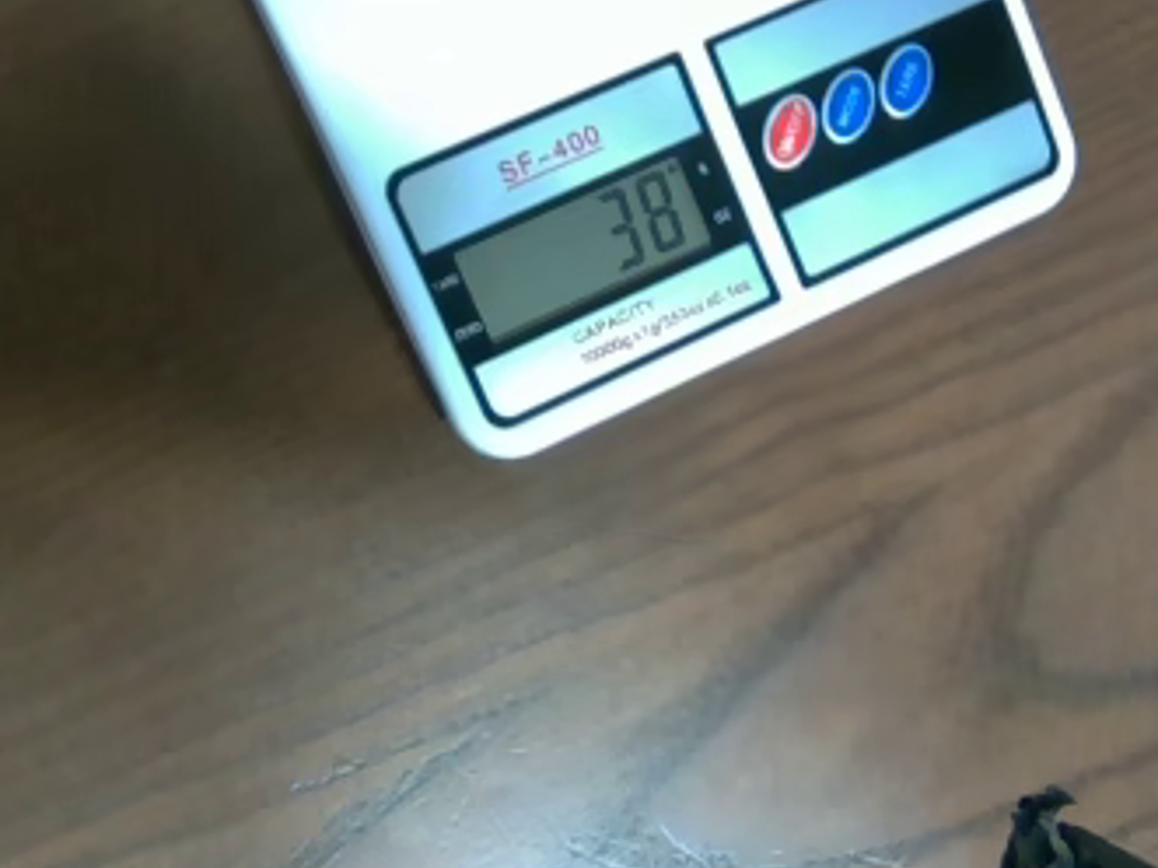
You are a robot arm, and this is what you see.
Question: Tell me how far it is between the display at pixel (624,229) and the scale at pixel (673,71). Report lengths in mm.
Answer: approximately 34 millimeters

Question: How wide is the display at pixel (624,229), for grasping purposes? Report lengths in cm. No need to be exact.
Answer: approximately 2 centimeters

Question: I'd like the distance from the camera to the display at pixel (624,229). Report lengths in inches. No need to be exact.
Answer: approximately 9 inches

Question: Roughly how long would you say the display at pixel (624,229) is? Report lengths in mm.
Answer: approximately 51 millimeters

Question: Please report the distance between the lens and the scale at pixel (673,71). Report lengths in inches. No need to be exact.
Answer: approximately 9 inches

